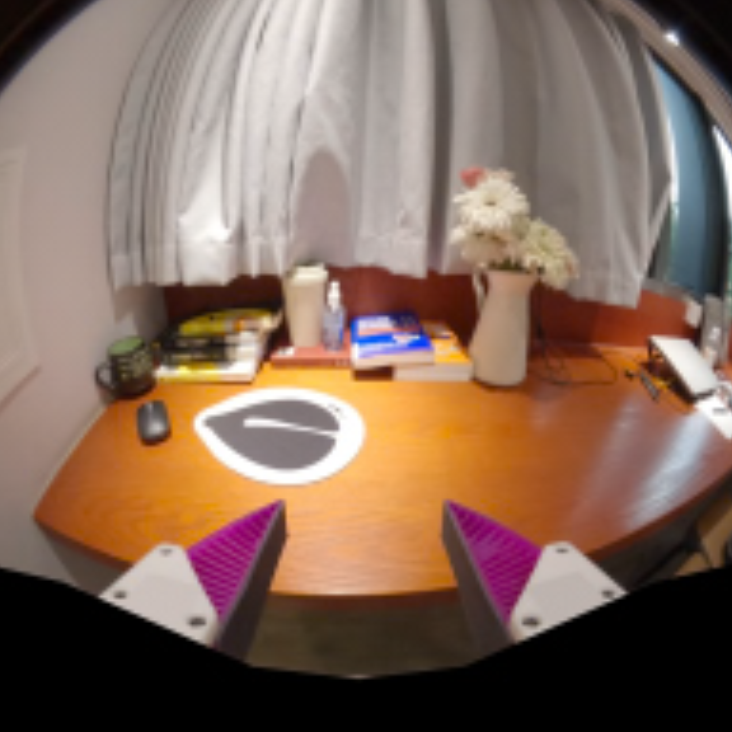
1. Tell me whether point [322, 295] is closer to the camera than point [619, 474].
no
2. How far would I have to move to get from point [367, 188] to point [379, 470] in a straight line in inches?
~21.8 in
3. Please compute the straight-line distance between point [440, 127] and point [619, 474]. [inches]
~27.3 in
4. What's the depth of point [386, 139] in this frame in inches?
~22.4 in
